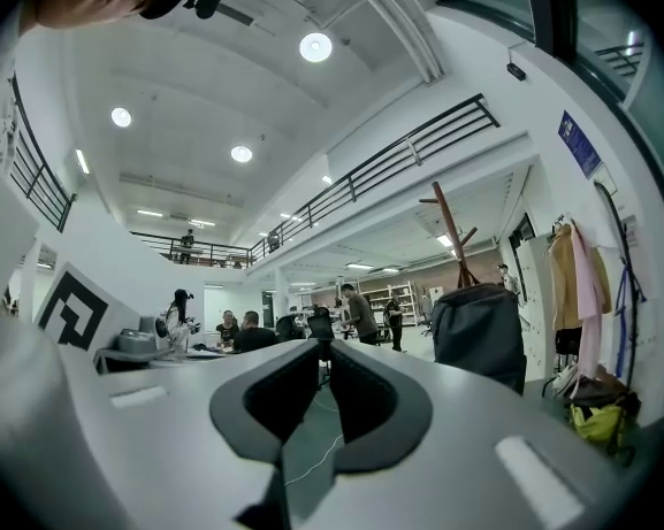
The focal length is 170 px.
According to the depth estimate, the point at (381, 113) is 286 centimeters from the camera.
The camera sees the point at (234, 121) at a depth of 349 centimeters.
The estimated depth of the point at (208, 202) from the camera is 632 centimeters.
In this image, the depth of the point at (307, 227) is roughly 423 centimeters.
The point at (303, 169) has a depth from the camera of 441 centimeters.
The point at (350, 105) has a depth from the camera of 314 centimeters.
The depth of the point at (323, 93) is 324 centimeters.
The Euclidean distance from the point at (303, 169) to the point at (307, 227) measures 174 centimeters.
